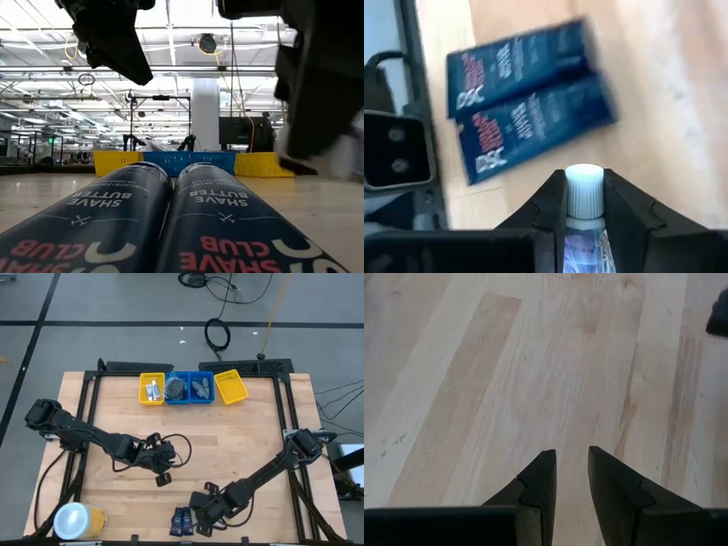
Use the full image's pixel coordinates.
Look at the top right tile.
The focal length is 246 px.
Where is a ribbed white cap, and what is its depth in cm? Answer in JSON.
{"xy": [584, 186], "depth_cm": 9.3}
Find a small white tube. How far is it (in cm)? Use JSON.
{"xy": [584, 205], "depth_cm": 9.2}
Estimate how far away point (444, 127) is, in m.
0.167
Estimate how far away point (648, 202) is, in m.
0.072
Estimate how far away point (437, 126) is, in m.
0.168
